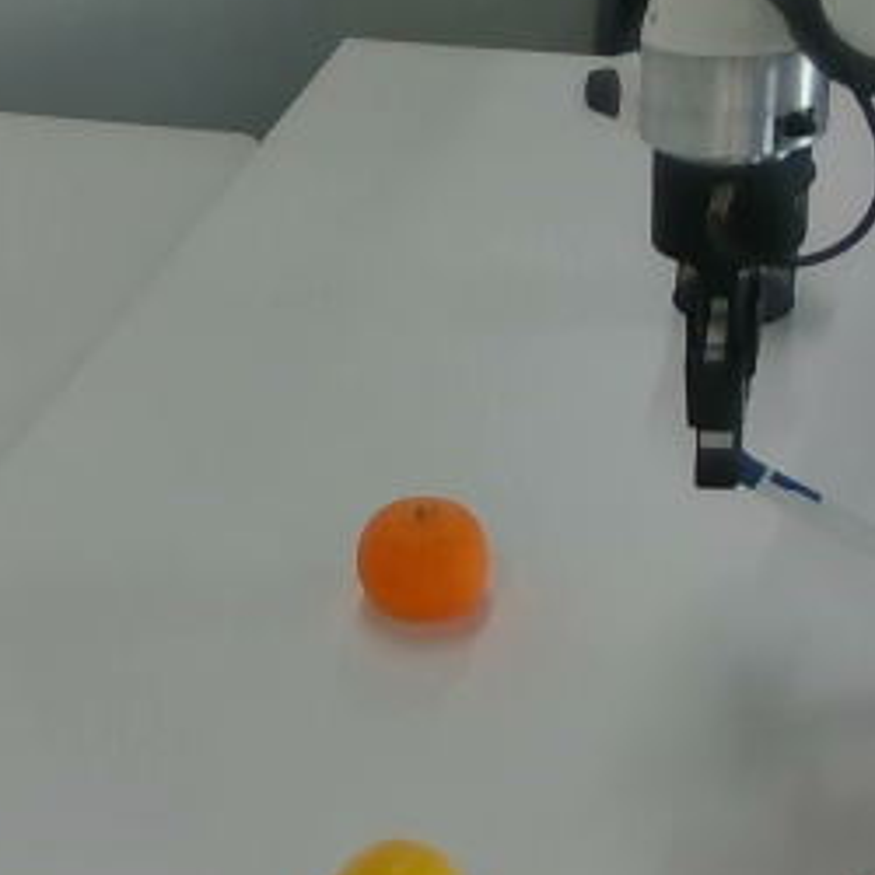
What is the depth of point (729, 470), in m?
1.086
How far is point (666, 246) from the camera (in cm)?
103.2
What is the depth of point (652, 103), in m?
1.000
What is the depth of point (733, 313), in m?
1.023
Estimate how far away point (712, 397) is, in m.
1.036
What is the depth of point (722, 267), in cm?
101.7
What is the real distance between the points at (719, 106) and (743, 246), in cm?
7.1
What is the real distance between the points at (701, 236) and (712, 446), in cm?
11.8
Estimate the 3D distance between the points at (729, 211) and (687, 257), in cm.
3.1
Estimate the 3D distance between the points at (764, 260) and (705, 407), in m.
0.080
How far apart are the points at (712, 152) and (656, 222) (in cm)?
5.7
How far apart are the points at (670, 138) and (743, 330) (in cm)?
10.6
